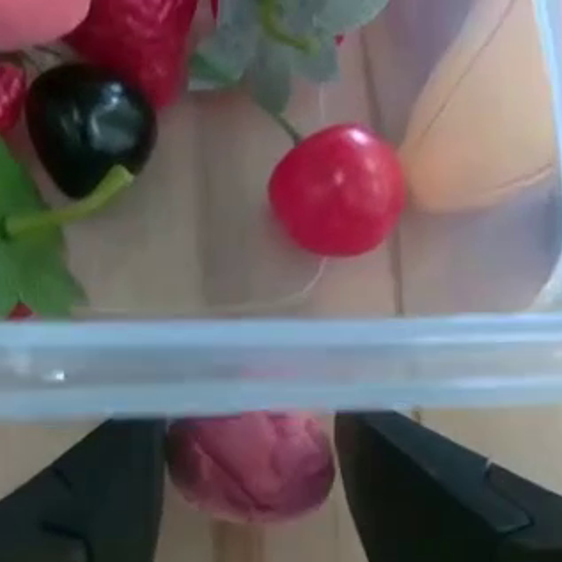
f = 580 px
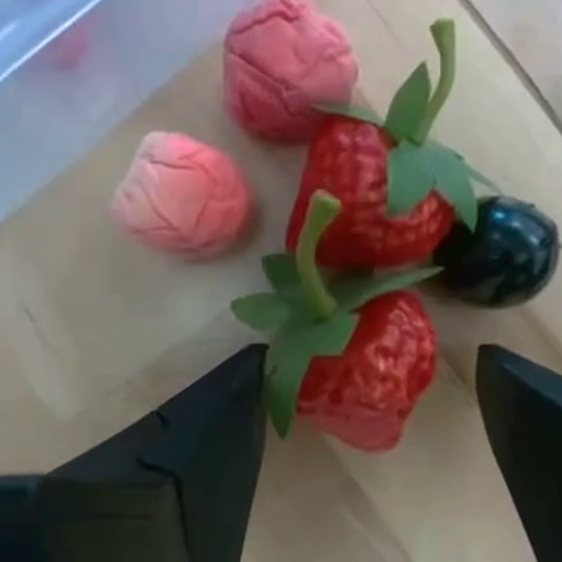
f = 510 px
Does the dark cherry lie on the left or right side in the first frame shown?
left
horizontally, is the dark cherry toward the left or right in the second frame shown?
right
